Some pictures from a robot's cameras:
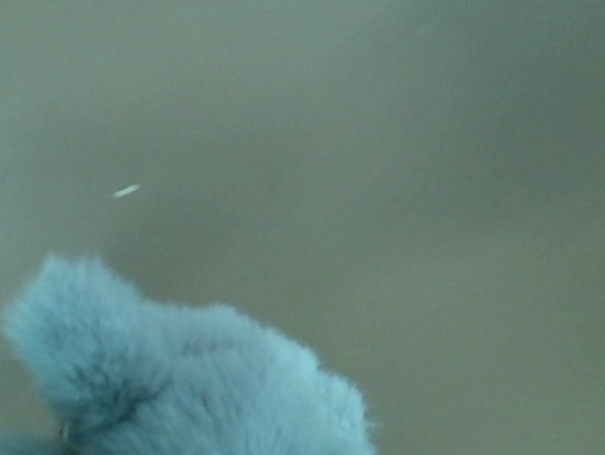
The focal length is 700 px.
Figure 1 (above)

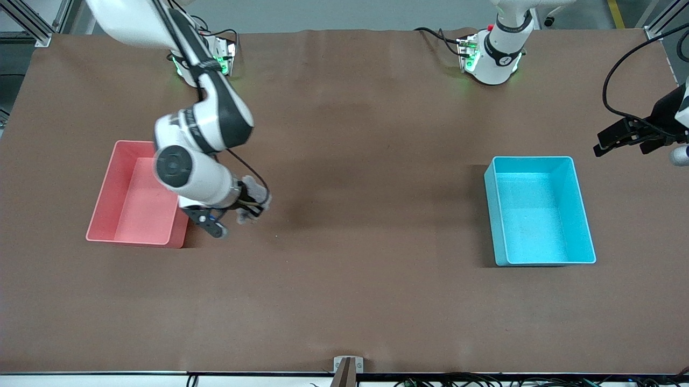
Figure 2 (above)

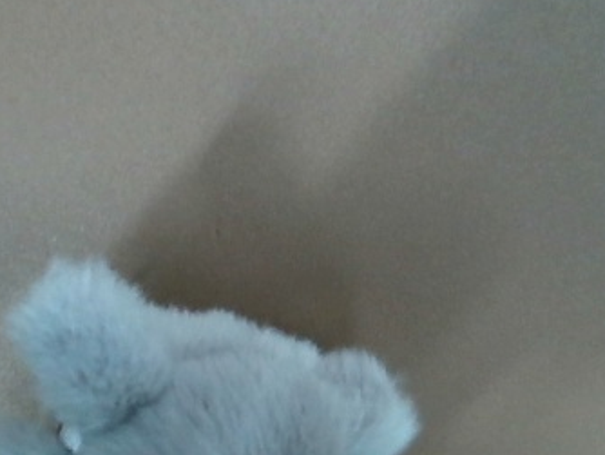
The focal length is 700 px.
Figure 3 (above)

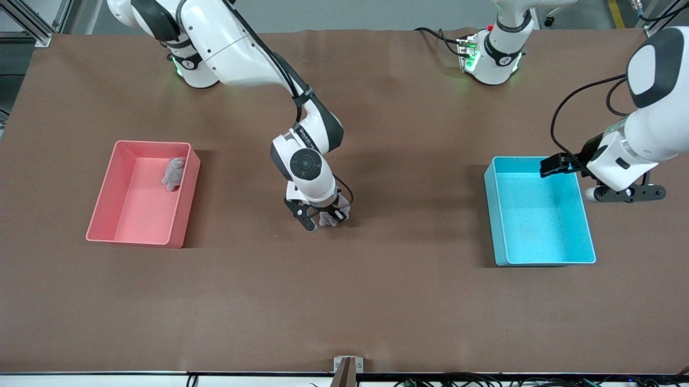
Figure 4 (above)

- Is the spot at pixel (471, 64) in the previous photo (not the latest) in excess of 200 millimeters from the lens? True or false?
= False.
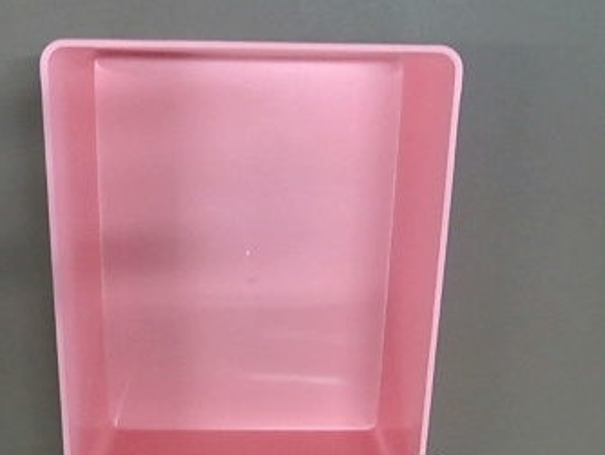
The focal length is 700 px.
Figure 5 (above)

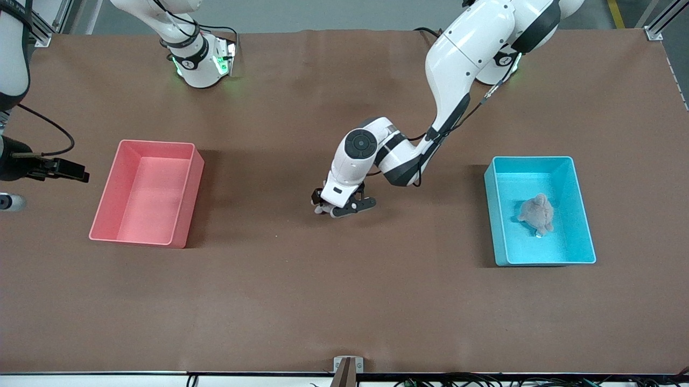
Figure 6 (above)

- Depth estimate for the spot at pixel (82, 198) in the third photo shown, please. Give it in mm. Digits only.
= 153
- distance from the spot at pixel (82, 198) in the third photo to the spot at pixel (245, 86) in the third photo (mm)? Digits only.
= 44
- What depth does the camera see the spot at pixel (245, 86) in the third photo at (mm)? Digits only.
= 151
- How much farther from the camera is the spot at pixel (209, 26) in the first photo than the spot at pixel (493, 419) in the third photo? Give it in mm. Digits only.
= 112
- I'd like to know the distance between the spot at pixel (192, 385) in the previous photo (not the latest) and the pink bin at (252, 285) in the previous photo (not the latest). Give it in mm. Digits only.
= 98
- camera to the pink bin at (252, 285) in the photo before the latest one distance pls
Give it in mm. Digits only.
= 538
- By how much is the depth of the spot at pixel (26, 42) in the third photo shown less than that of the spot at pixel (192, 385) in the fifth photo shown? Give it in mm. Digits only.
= 413
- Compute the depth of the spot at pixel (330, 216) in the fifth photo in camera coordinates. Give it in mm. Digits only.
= 527
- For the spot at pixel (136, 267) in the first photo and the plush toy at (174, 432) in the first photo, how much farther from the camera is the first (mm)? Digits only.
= 190
